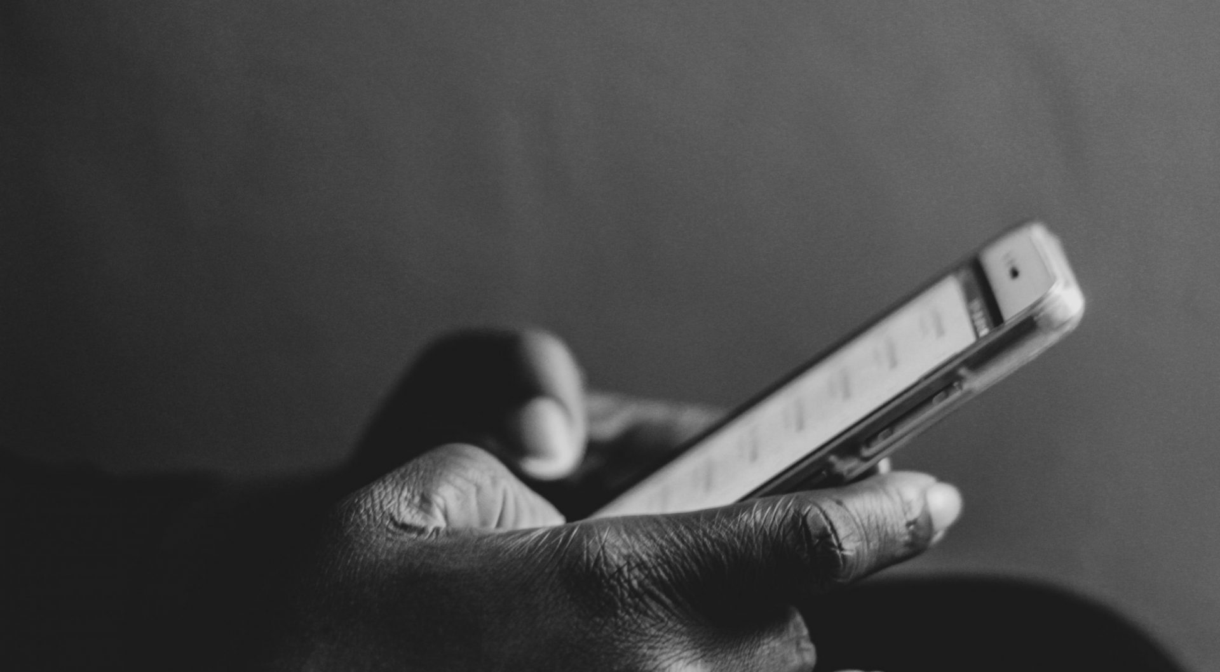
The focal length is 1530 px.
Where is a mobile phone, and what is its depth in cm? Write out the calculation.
Location: (876, 383)
Endpoints: (591, 515), (1070, 270)
Size in the image = √((1070 − 591)² + (515 − 270)²) = 538 px
Actual size ≈ 11.2 cm
Depth = focal length × actual size ÷ size in the image = 1530 × 11.2 ÷ 538 = 31.9 cm
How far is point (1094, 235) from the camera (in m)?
0.446
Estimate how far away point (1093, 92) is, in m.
0.435
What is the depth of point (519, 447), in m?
0.383
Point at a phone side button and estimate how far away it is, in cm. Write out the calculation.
Location: (907, 421)
Endpoints: (860, 454), (961, 383)
Size in the image = √((961 − 860)² + (454 − 383)²) = 123 px
Actual size ≈ 2.4 cm
Depth = focal length × actual size ÷ size in the image = 1530 × 2.4 ÷ 123 = 29.9 cm
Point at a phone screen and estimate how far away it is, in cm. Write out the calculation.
Location: (816, 403)
Endpoints: (596, 516), (981, 296)
Size in the image = √((981 − 596)² + (516 − 296)²) = 443 px
Actual size ≈ 9.6 cm
Depth = focal length × actual size ÷ size in the image = 1530 × 9.6 ÷ 443 = 33.2 cm
